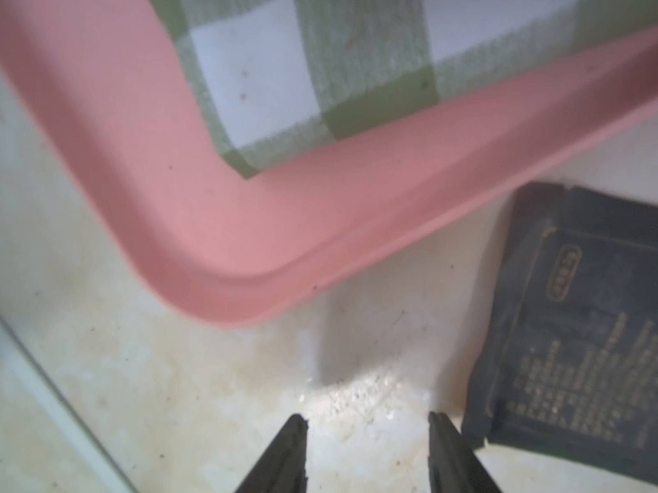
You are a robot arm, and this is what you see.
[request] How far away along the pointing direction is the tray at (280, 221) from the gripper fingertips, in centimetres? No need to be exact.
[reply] 2cm
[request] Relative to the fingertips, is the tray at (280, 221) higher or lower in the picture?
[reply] higher
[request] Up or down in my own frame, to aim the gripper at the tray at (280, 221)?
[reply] up
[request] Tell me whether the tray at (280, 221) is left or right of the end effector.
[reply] left
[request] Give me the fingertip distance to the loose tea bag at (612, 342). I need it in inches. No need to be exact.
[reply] 3in
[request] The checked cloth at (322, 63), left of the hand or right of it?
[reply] left
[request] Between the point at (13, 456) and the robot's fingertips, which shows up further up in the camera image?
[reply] the robot's fingertips
